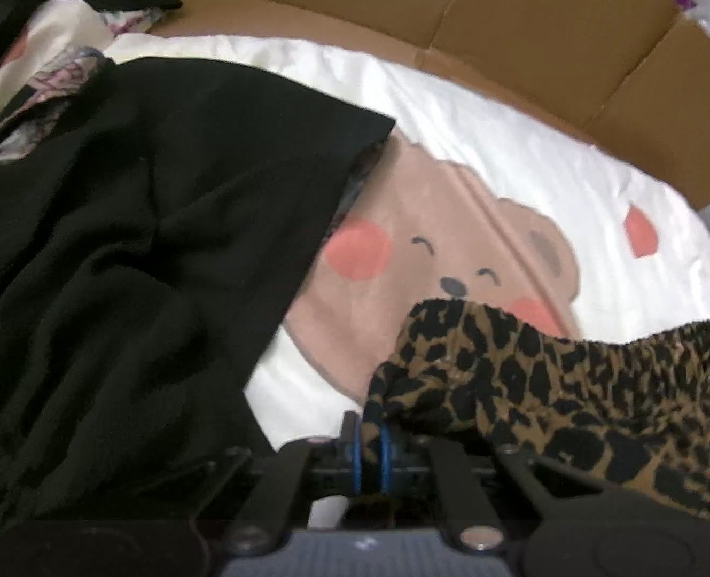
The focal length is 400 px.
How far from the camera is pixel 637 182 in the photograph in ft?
1.143

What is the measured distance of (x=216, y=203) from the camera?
0.176 meters

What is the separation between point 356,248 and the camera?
0.675 ft

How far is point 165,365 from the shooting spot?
12.6 centimetres

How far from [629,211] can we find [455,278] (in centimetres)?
25.3

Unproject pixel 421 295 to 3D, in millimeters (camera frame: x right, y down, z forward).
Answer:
(35, 3, 206)

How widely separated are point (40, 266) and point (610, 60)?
0.505m

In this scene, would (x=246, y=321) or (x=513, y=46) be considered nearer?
(x=246, y=321)

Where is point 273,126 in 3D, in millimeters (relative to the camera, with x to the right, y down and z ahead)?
(-45, -89, 199)

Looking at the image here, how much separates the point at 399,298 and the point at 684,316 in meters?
0.309

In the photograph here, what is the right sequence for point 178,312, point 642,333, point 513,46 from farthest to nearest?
point 513,46
point 642,333
point 178,312

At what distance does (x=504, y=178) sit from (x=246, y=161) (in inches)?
7.43

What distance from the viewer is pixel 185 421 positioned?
12.0 cm

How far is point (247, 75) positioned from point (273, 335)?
155 millimetres

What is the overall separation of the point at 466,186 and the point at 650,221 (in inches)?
9.84

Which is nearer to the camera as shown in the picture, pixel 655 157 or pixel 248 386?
pixel 248 386

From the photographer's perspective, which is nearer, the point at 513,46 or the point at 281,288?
the point at 281,288

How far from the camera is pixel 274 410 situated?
0.535 ft

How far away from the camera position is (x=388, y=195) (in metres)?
0.228

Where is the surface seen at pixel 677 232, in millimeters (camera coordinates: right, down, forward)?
(367, -74, 332)

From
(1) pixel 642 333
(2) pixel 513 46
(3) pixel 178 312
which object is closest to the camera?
(3) pixel 178 312

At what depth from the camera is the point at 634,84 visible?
0.314 meters

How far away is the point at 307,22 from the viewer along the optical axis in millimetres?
369
